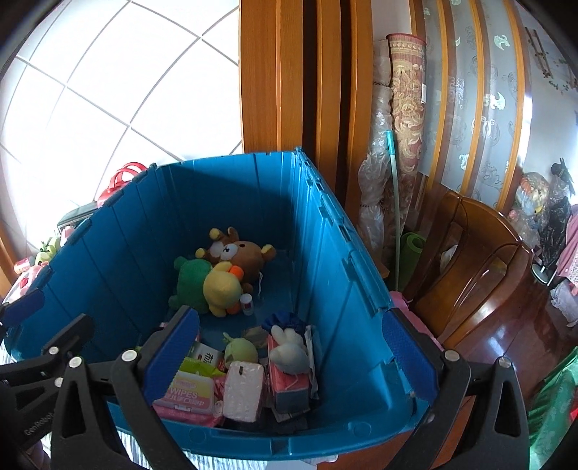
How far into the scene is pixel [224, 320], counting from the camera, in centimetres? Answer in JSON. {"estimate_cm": 47.3}
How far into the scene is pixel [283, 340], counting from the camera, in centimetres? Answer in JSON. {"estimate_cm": 27.9}
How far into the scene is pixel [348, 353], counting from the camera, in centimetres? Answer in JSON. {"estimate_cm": 17.7}
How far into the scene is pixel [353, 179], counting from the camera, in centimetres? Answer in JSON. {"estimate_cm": 88.3}
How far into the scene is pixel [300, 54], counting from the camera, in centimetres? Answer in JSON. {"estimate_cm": 52.7}
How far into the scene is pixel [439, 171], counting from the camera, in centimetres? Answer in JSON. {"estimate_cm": 93.7}
